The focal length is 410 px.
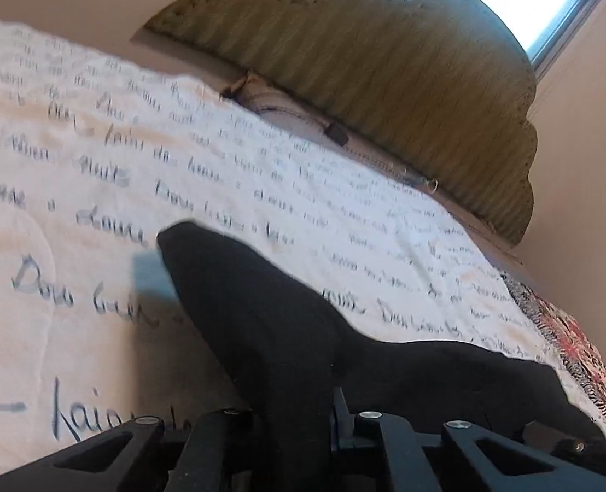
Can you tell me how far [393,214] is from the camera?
2.029 feet

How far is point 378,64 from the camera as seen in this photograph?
1437 mm

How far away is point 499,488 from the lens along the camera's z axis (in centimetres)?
5.9

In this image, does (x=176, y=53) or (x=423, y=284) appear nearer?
(x=423, y=284)

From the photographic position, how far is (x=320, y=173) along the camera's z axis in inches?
22.04

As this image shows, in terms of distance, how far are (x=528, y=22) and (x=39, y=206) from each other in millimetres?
2080

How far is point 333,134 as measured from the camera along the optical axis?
1210 millimetres

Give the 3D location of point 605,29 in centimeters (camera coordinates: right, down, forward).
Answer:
(150.9, -118.4, 145.1)

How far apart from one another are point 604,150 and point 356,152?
1.44m

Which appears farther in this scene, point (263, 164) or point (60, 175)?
point (263, 164)

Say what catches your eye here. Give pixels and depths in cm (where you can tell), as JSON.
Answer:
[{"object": "flowered sheet", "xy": [579, 353]}, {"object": "green padded headboard", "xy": [394, 69], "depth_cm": 145.9}, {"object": "black pants", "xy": [268, 327]}, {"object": "white bed cover", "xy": [10, 179], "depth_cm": 19.0}]

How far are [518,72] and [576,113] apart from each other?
475 millimetres

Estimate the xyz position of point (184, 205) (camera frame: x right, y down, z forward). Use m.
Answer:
(-0.083, -0.030, 0.281)

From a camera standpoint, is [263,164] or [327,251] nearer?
[327,251]

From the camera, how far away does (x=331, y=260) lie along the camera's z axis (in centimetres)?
35.1

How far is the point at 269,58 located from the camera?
132.9 cm

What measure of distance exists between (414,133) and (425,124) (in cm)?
6.0

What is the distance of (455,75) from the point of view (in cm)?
150.6
